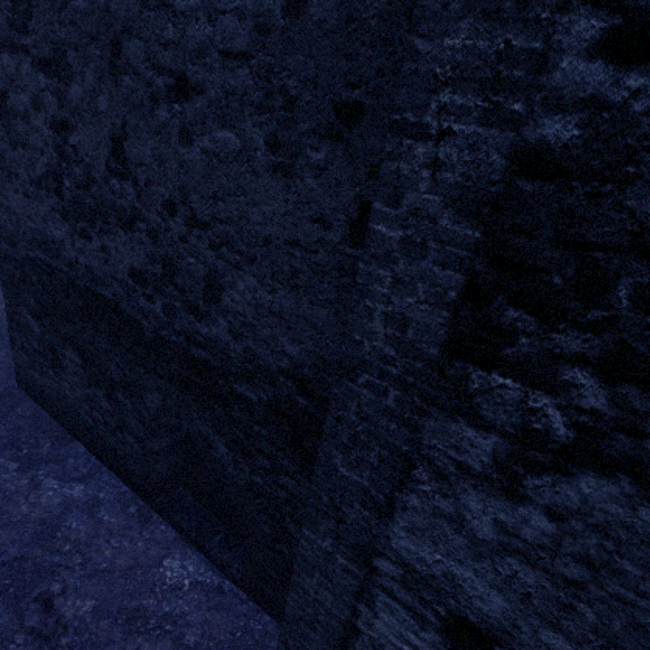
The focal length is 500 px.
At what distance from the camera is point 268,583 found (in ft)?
14.4

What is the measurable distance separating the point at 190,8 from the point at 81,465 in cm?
508

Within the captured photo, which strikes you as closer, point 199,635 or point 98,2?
point 98,2

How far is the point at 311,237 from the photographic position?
10.3ft

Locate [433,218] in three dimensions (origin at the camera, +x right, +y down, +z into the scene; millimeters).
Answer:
(371, -363, 1872)

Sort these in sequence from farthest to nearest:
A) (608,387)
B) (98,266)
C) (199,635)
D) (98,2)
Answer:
(98,266)
(199,635)
(98,2)
(608,387)

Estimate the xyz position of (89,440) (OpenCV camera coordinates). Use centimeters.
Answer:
(-306, 151, 604)

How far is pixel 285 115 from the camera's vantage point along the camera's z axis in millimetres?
3052

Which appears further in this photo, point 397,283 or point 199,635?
point 199,635

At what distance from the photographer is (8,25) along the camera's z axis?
479 cm

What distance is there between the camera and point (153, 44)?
3.57 metres

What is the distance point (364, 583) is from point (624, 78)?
226 centimetres

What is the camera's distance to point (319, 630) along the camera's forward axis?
2.76 meters

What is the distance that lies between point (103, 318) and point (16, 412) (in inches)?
117

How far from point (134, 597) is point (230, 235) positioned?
11.7 feet

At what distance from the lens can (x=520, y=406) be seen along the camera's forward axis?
70.9 inches

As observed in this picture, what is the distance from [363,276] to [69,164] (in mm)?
3849

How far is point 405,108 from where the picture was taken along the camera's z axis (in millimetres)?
1862

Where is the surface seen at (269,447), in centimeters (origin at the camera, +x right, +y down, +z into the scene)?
(-45, 99, 388)

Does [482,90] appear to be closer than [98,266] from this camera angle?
Yes

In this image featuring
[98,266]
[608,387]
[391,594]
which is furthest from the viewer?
[98,266]

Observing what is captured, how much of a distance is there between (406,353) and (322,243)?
50.0 inches

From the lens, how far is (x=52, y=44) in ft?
14.4
